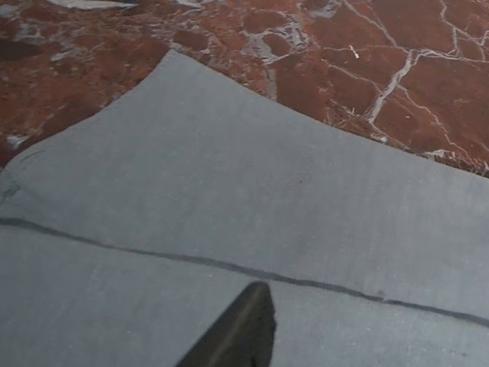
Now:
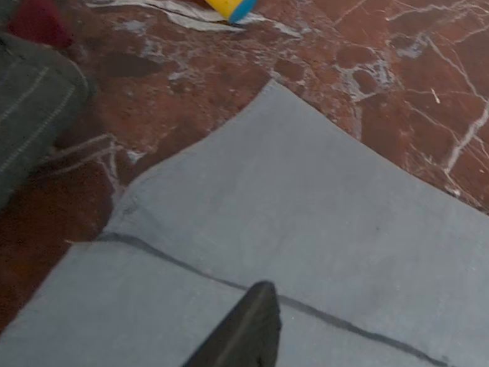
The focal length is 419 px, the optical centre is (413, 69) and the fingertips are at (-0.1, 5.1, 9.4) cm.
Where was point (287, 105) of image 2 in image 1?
[191, 74]
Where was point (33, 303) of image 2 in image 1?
out of view
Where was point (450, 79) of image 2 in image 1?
[369, 34]
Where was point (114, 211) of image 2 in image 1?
out of view
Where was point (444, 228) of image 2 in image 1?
[372, 173]
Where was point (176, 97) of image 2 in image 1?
[61, 77]
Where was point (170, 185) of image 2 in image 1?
[57, 162]
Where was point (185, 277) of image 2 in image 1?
[83, 250]
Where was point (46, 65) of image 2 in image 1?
out of view
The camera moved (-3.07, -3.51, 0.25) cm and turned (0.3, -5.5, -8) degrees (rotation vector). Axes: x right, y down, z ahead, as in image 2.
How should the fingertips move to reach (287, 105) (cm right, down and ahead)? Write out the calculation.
Same point in image 1: (191, 74)
Lens distortion: small
Without the rotation = (191, 74) rotated by (-0.3, 5.5, 8) degrees = (241, 49)
Disparity in y = 49 − 105 = -56 px
Pixels from centre = 49 − 69 = -20 px
Depth = (focal length × move down − pixels from centre × move ahead) / disparity = (419 × (-3.51) − (-20) × 0.25) / (-56) = (-1470.69 − (-5)) / (-56) = -1465.69 / (-56) = 26.2 cm
Right of the camera ≈ -7.9 cm
Down from the camera ≈ 2.1 cm
From the fingertips = (right, down, depth) − fingertips = (-7.9, 2.1, 26.2) − (-0.1, 5.1, 9.4) = (-7.8, -3.0, 16.8) cm
Would closing now pinch that exact spot? no
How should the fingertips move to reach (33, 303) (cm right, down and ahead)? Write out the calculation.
Same point in image 1: out of view, so can't triangulate
Estimated depth ≈ 16.6 cm
Right of the camera ≈ -15.1 cm
Down from the camera ≈ 8.7 cm
From the fingertips = (right, down, depth) − fingertips = (-15.1, 8.7, 16.6) − (-0.1, 5.1, 9.4) = (-15.0, 3.6, 7.2) cm
Would closing now pinch that exact spot? no
